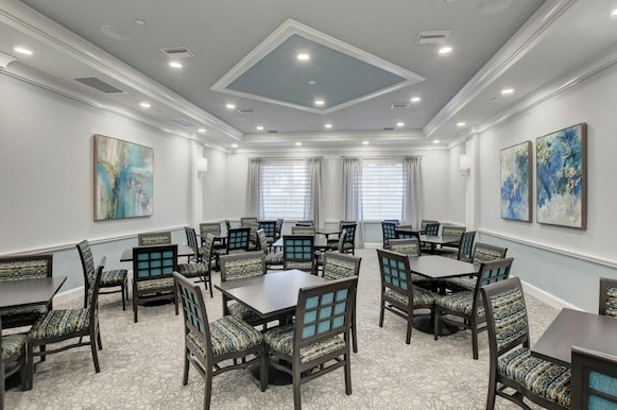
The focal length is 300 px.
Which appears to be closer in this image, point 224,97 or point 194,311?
point 194,311

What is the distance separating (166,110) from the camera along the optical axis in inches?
213

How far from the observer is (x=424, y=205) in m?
8.79

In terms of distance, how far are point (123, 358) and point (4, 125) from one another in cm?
306

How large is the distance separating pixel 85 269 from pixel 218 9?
10.3 feet

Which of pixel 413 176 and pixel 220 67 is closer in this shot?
pixel 220 67

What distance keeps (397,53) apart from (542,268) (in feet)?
12.0

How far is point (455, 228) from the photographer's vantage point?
6.01 metres

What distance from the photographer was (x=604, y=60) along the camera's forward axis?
3111 millimetres

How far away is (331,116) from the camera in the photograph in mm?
6580

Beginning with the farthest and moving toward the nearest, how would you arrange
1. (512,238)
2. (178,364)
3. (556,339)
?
(512,238) → (178,364) → (556,339)

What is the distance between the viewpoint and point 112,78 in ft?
13.0

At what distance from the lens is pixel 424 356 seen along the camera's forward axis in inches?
115

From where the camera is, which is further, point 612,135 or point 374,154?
point 374,154

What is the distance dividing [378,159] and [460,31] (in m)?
5.86

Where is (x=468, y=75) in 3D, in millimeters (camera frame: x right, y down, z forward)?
(2308, -1855, 4284)

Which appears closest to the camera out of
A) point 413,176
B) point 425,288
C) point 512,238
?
point 425,288

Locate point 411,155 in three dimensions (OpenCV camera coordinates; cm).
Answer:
(301, -144, 876)

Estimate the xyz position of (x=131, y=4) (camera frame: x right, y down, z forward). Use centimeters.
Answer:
(-163, -185, 283)

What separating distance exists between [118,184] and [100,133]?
2.82 ft

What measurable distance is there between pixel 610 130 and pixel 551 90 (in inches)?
43.3

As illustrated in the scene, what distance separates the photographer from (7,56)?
3415 mm

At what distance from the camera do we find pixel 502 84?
13.0ft
